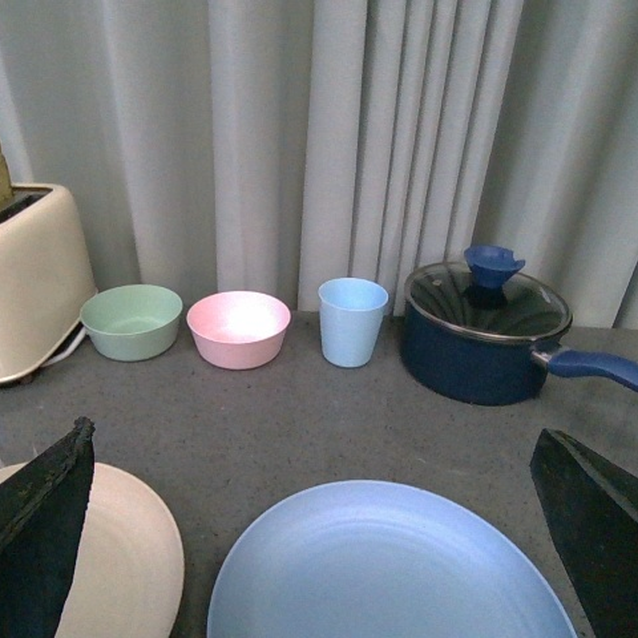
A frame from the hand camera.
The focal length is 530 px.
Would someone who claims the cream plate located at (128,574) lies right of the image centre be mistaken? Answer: yes
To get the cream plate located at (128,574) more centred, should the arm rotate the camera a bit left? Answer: yes
